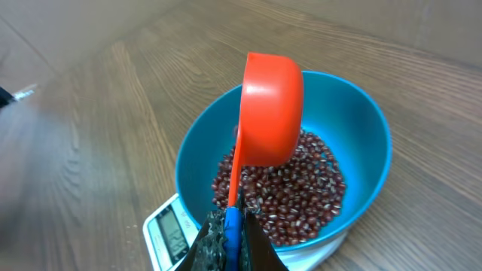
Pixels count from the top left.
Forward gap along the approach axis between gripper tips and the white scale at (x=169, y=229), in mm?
Still 130 millimeters.
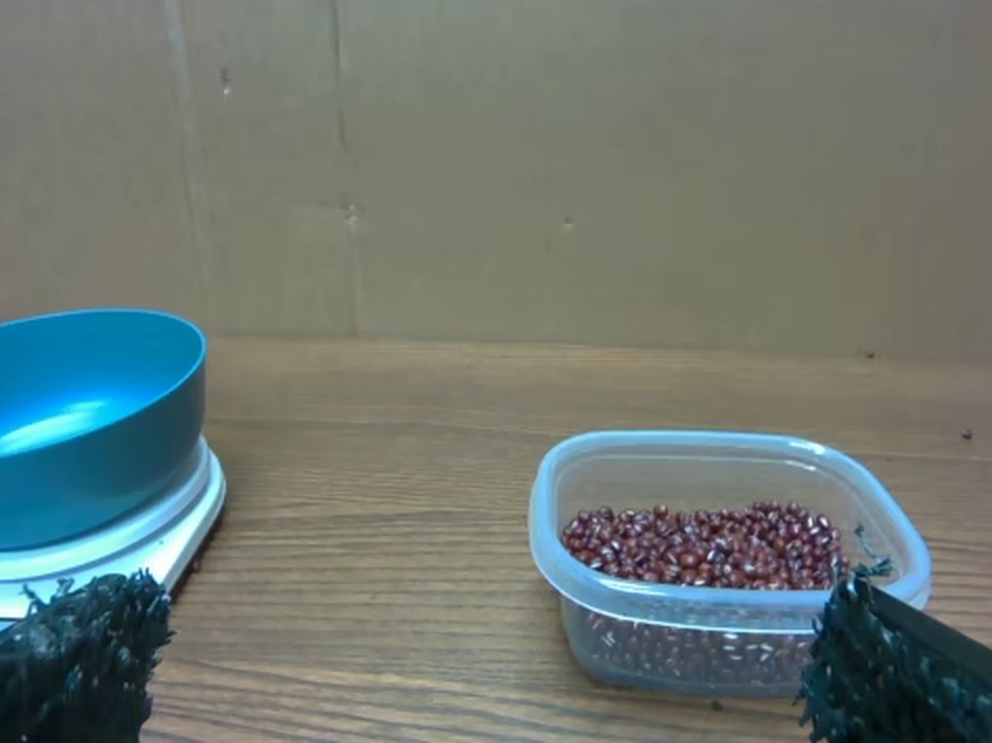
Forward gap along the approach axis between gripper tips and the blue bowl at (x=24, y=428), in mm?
Still 274 millimeters.
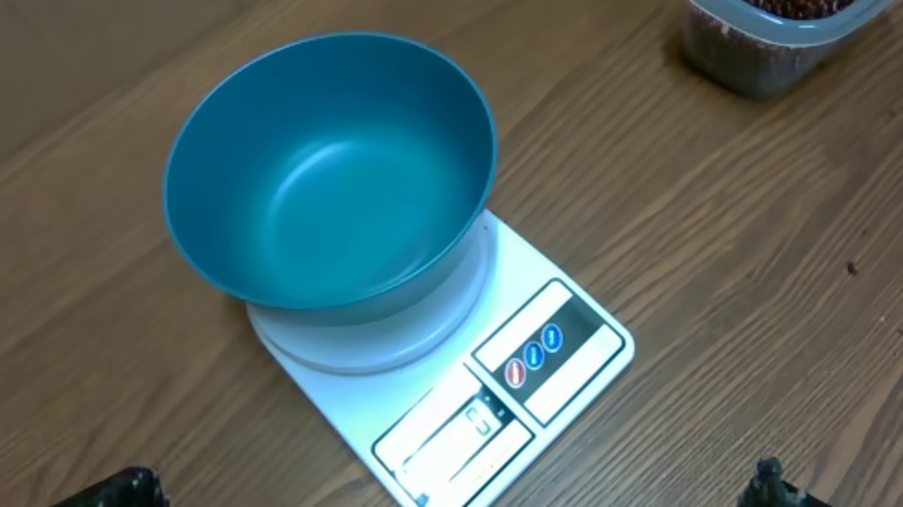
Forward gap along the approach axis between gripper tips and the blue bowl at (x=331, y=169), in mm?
Still 289 millimeters.
